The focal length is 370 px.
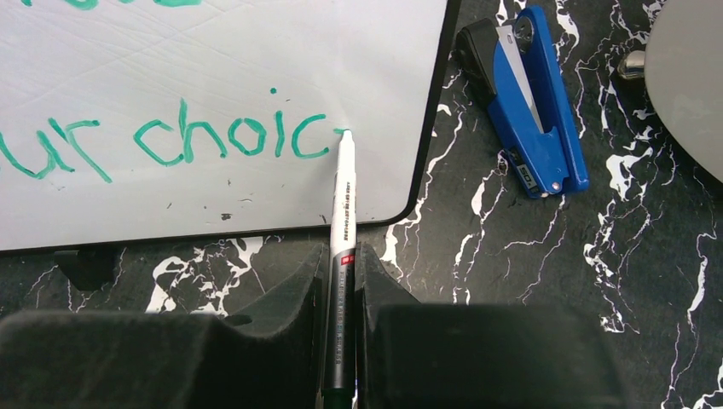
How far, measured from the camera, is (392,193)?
22.7 centimetres

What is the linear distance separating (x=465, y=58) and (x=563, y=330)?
0.299 m

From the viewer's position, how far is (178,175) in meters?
0.192

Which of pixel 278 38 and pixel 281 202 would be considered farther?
pixel 281 202

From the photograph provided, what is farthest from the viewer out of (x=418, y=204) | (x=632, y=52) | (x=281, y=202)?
(x=632, y=52)

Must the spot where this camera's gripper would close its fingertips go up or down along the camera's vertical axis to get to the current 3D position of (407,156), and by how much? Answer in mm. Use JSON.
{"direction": "up", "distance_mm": 47}

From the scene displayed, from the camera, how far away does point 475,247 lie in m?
0.276

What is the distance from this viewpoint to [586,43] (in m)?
0.326

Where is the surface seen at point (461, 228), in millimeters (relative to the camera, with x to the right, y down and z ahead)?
(75, 15, 277)

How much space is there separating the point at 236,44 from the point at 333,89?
4.5 centimetres

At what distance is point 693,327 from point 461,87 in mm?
265

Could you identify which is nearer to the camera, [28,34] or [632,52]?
[28,34]

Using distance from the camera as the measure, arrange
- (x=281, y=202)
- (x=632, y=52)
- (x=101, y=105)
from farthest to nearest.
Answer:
1. (x=632, y=52)
2. (x=281, y=202)
3. (x=101, y=105)

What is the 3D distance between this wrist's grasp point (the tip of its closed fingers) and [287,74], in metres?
0.081

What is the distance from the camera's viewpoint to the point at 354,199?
0.522 feet

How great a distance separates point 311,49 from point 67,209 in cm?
15.8

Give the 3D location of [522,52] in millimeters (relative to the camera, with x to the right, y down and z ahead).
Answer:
(130, -127, 298)

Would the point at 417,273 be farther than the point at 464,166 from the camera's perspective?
No

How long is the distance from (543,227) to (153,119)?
0.271 metres

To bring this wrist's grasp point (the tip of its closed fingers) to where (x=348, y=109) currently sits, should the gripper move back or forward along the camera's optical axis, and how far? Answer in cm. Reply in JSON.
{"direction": "forward", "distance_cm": 3.0}

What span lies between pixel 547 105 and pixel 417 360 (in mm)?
295

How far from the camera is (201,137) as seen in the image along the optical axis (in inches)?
7.01

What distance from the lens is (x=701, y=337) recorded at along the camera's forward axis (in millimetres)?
288

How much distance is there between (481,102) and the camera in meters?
0.295

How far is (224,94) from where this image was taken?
0.164 meters

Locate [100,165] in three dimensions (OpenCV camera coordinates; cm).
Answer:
(-12.9, -2.1, 18.0)

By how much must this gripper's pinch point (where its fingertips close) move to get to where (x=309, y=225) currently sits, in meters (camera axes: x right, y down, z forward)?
(-0.026, -0.007, 0.087)
